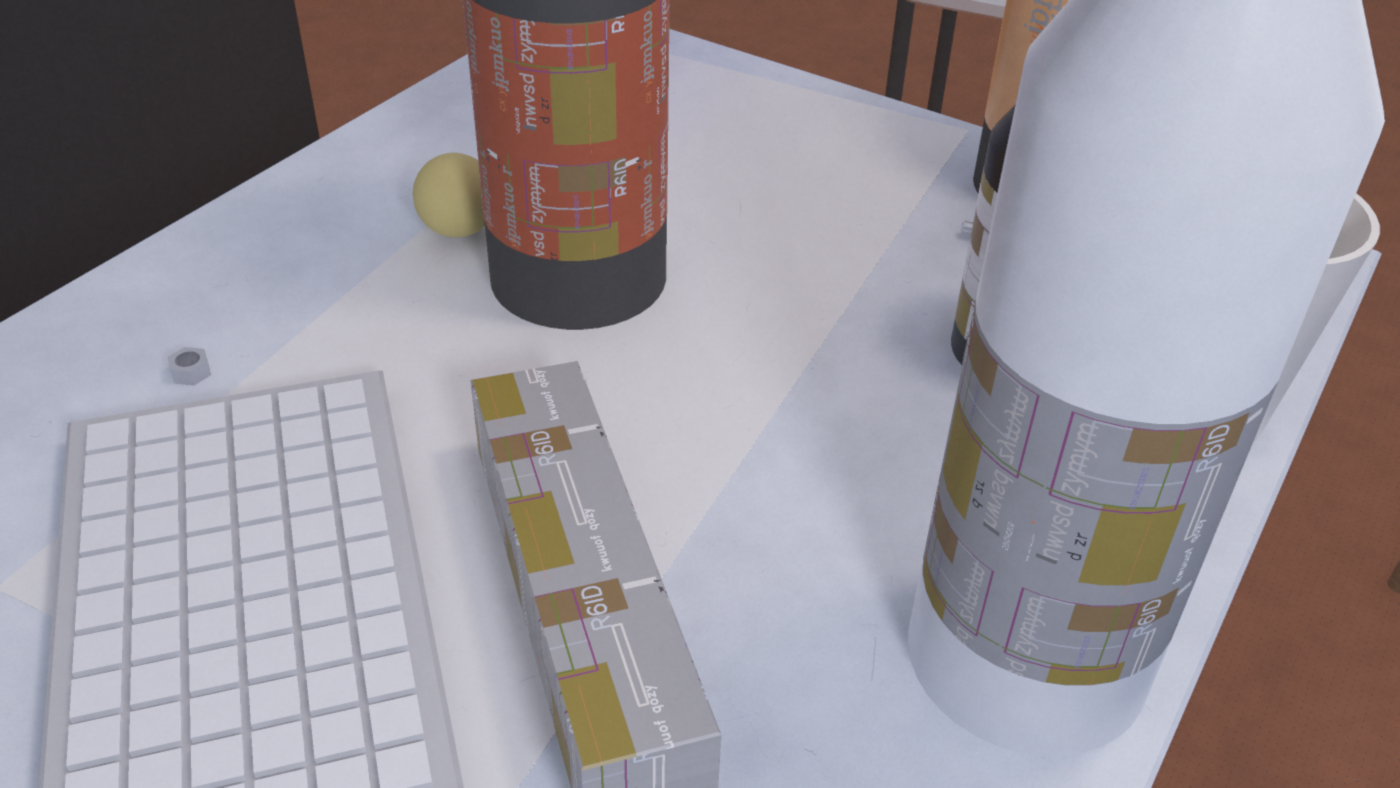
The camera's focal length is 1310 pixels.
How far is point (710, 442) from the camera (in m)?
0.568
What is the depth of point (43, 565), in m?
0.506
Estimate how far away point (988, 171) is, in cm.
55.5
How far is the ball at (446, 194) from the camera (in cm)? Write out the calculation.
Physical size ≈ 4.0 cm
Edges: (443, 154), (451, 236)
Size in the image = √((451 - 443)² + (236 - 154)²) = 82 px
Distance = focal length · physical size / size in the image = 1310 · 4.0 / 82 = 63.9 cm
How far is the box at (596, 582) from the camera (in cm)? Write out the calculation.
Physical size ≈ 4.9 cm
Edges: (521, 603), (656, 566)
Size in the image = √((656 - 521)² + (603 - 566)²) = 140 px
Distance = focal length · physical size / size in the image = 1310 · 4.9 / 140 = 45.9 cm
